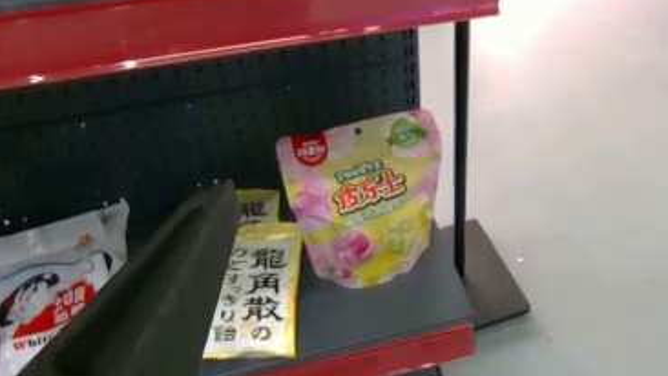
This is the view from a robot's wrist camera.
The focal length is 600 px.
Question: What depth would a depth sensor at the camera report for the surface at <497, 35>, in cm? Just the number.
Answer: 212.1

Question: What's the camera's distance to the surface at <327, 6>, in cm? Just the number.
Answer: 38.3

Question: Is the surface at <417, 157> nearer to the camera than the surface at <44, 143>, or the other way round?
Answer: surface at <417, 157>

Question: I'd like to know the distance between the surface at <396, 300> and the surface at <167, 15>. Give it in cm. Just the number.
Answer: 44.2

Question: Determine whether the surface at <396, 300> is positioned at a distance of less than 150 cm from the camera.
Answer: yep

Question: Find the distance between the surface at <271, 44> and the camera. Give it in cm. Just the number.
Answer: 38.5

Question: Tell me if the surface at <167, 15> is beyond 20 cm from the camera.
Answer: yep

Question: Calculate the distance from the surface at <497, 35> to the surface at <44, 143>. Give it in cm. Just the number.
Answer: 169.7

